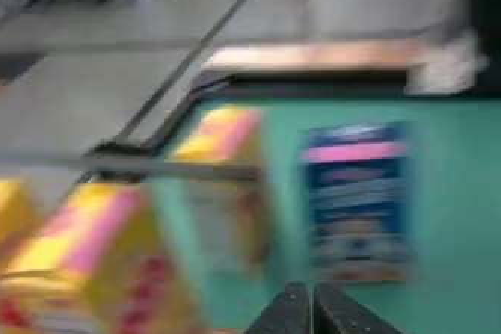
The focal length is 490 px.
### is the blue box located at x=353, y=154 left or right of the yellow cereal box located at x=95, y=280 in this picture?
right

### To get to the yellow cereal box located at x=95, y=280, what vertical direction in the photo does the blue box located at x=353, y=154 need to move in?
down

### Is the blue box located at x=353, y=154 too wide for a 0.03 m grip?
yep

